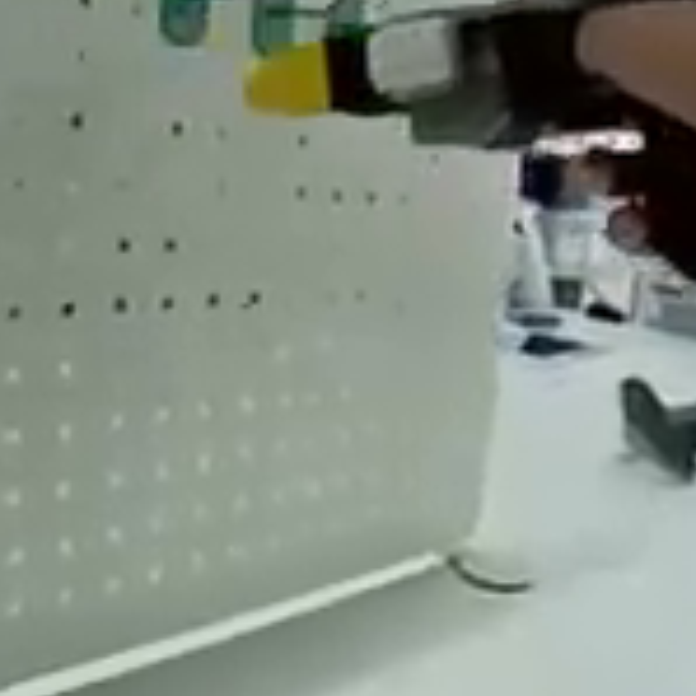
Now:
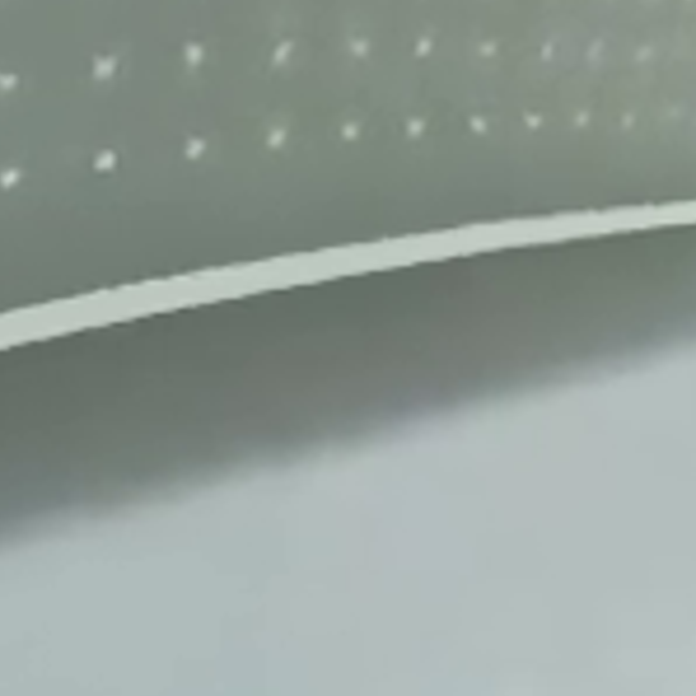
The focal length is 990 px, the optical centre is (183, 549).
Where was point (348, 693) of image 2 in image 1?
out of view
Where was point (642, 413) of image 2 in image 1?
out of view
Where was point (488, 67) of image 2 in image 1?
[70, 552]
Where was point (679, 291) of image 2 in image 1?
[247, 686]
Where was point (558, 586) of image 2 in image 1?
out of view
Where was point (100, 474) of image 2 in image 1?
out of view
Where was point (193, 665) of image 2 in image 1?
out of view
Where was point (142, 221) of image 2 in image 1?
out of view
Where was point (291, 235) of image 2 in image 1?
out of view
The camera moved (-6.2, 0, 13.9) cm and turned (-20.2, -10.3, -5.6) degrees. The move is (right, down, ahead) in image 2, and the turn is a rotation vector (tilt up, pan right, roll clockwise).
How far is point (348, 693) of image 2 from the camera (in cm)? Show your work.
Match in image 1: out of view, so can't triangulate
Depth by eye: about 18.1 cm
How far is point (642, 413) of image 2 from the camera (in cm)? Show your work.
Match in image 1: out of view, so can't triangulate
Depth by eye: about 25.6 cm
